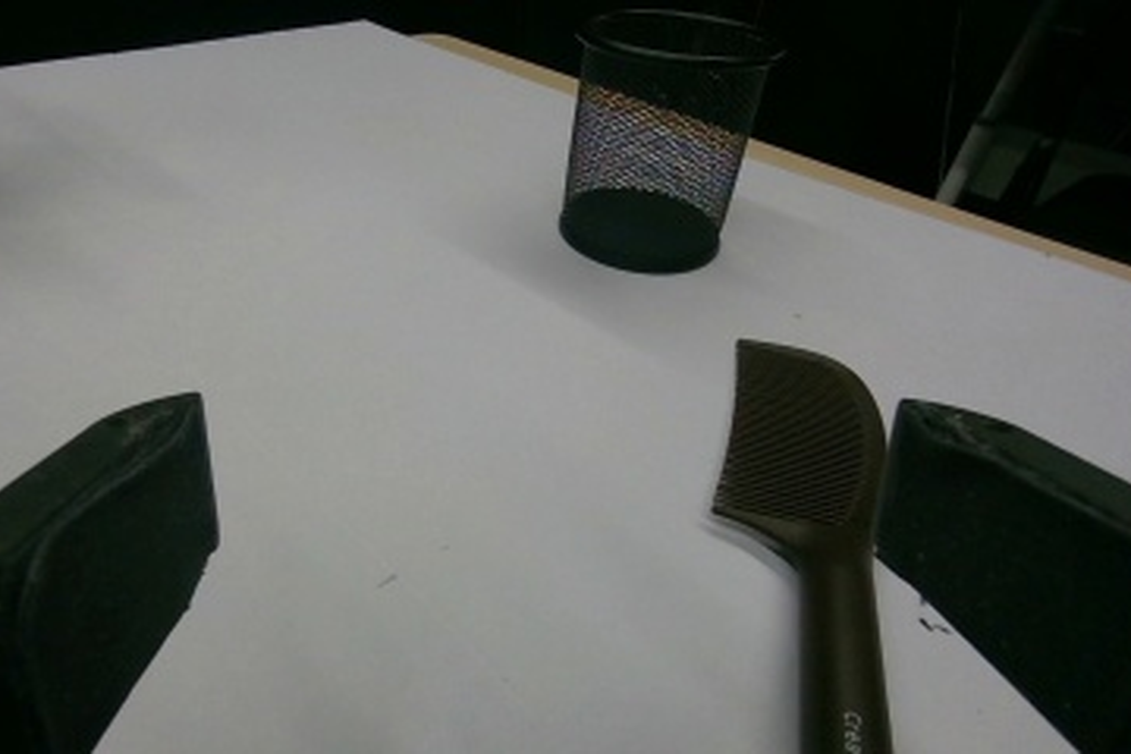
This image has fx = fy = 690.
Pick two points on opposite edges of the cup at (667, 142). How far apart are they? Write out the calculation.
True size ≈ 7.8 cm
Edges: (572, 129), (743, 153)
Apparent size = √((743 - 572)² + (153 - 129)²) = 173 px
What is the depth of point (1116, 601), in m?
0.061
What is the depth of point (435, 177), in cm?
40.1
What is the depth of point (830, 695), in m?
0.161
